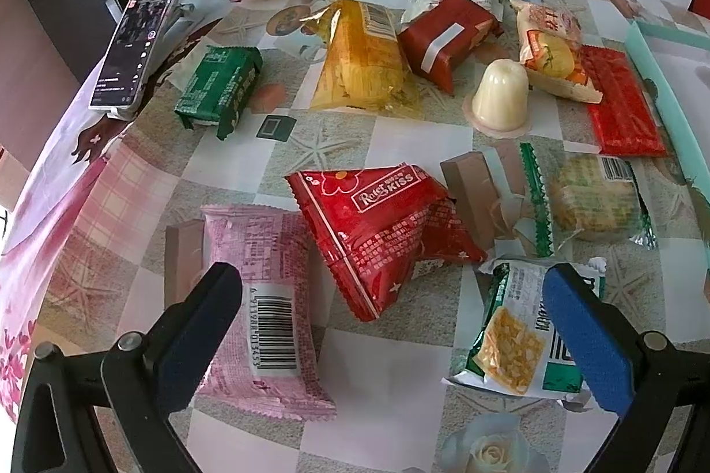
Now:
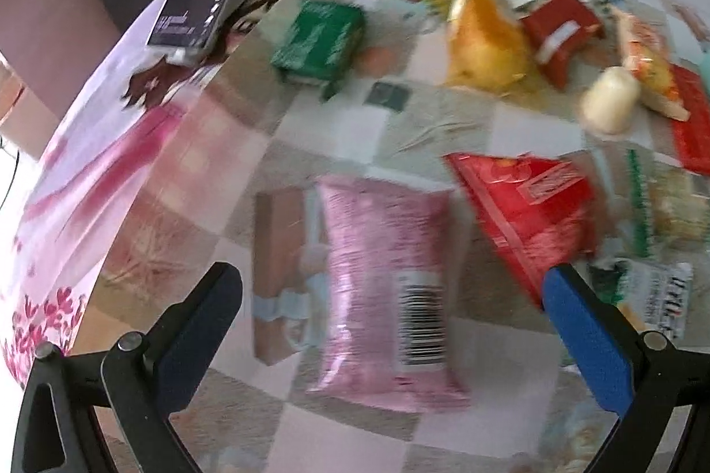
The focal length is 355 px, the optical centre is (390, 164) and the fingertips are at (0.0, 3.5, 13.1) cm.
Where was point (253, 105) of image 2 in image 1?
[164, 150]
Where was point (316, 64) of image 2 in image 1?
[209, 107]
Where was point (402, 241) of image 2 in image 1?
[255, 257]
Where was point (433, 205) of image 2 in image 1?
[288, 223]
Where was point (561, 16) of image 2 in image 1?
[445, 21]
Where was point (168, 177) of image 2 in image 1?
[95, 219]
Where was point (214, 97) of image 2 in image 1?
[130, 147]
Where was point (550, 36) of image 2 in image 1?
[432, 42]
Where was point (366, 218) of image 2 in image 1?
[228, 238]
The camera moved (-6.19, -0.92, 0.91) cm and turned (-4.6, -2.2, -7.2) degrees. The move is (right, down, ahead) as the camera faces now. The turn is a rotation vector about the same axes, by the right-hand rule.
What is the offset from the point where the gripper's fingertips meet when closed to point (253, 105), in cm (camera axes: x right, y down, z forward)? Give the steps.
Match in image 1: (164, 150)
Lens distortion: too large to triangulate
Depth ≈ 20.9 cm
Right of the camera ≈ -8.6 cm
Down from the camera ≈ -3.7 cm
From the fingertips = (right, down, depth) - fingertips = (-8.6, -3.7, 20.9) - (0.0, 3.5, 13.1) = (-8.6, -7.2, 7.8) cm
If I closed now, would that point be between the fingertips? no
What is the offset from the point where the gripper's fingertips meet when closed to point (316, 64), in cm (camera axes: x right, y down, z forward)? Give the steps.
Match in image 1: (209, 107)
Lens distortion: too large to triangulate
Depth ≈ 20.5 cm
Right of the camera ≈ -4.5 cm
Down from the camera ≈ -6.0 cm
From the fingertips = (right, down, depth) - fingertips = (-4.5, -6.0, 20.5) - (0.0, 3.5, 13.1) = (-4.5, -9.5, 7.4) cm
If I closed now, would that point be between the fingertips? no
